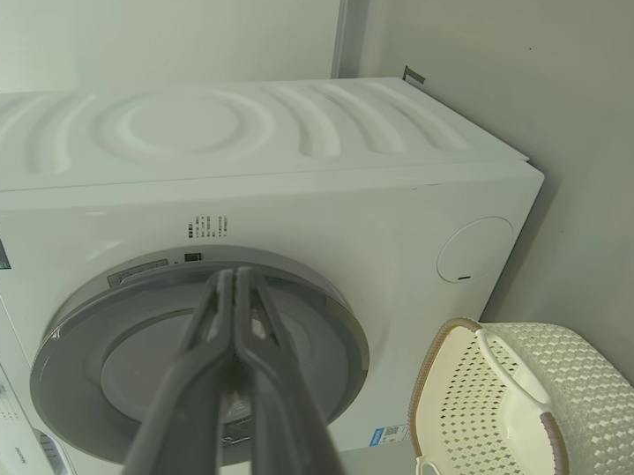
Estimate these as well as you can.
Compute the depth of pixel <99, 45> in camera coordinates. 785 mm
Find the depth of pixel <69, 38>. 761 mm
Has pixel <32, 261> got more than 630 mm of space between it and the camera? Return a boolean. false
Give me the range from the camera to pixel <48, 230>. 369 mm
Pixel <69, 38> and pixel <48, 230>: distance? 591 mm
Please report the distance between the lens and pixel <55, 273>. 394 mm
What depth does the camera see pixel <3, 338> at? 416 mm
